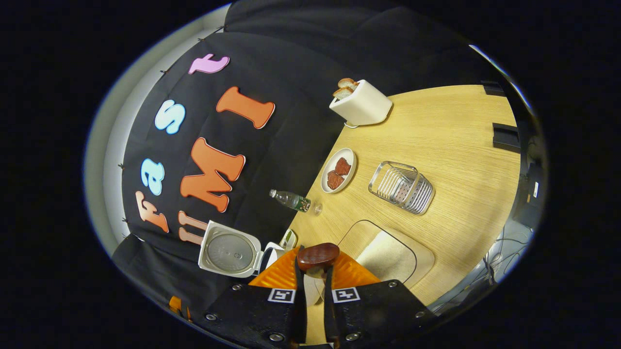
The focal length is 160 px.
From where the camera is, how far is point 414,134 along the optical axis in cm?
34.4

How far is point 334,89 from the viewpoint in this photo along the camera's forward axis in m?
0.73

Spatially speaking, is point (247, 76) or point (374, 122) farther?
point (247, 76)

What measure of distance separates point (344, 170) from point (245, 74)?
0.75 meters

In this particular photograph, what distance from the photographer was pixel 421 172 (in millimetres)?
293

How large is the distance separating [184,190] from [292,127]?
28.27 inches

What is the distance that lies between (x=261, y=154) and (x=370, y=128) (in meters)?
0.53

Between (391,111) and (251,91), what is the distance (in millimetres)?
657

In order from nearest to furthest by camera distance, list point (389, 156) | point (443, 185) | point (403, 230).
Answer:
point (443, 185) → point (403, 230) → point (389, 156)

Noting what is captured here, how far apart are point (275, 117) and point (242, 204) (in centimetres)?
54.9

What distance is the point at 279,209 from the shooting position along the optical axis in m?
0.85

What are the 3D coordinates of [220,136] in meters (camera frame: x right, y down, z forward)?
(-0.447, -0.234, 0.650)

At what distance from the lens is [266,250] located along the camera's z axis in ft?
1.66

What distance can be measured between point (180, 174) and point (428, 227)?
1023mm

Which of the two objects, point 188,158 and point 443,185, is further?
point 188,158

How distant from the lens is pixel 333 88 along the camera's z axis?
0.73 m

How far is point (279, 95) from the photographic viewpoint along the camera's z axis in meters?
0.68

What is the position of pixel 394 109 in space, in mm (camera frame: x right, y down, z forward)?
(303, -283, 452)

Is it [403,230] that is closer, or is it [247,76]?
[403,230]

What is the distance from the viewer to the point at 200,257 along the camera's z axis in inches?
14.37

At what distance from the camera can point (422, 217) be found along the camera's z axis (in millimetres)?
249

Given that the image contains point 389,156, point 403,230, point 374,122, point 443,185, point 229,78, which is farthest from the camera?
point 229,78

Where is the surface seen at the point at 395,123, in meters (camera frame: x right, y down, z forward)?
(0.282, -0.209, 0.432)
